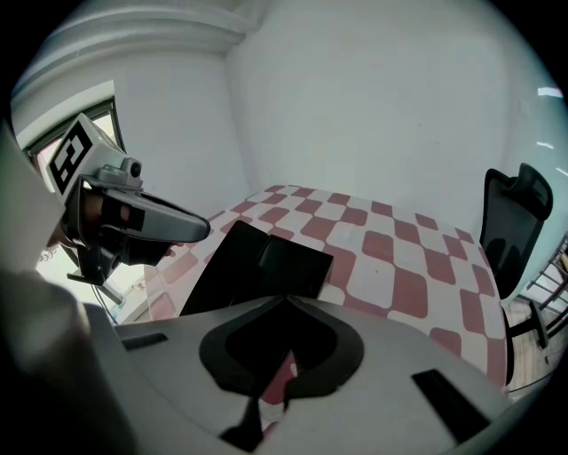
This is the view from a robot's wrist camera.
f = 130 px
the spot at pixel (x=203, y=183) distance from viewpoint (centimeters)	113.7
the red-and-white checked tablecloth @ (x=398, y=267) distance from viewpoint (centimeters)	19.6
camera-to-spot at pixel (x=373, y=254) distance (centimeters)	22.9
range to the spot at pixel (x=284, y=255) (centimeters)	13.0
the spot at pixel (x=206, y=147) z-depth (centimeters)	103.9
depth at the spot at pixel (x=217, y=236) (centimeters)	32.8
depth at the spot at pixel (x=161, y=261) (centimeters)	26.6
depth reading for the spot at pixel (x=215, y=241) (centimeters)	31.4
